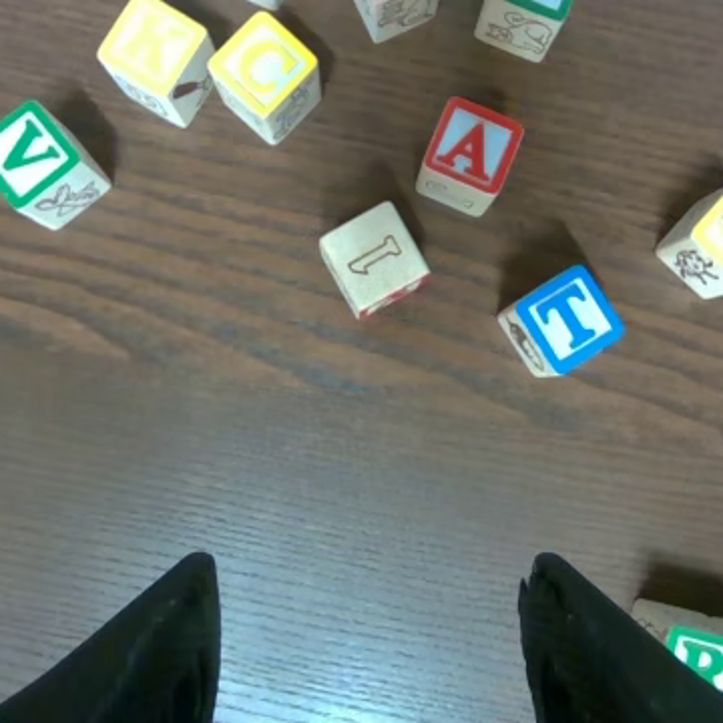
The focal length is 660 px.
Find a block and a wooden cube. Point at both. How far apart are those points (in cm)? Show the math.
Block: pixel (29, 153), depth ≈ 23.0 cm
Wooden cube: pixel (266, 73), depth ≈ 23.3 cm
Gap across the image ≈ 8.9 cm
Depth gap = 23.3 − 23.0 = 0.3 cm
Distance = √(gap across the image² + depth gap²) = √(8.9² + 0.3²) = 8.9 cm
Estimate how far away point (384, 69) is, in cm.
26.5
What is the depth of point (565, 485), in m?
0.260
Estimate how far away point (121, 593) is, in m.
0.254
